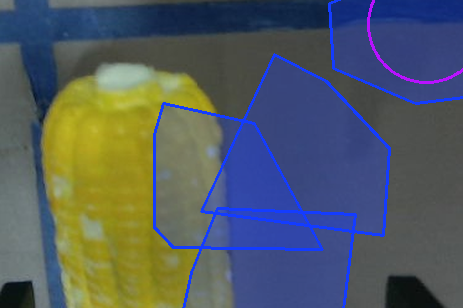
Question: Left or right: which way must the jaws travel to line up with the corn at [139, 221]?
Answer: left

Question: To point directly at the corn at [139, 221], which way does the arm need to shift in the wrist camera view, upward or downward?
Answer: up

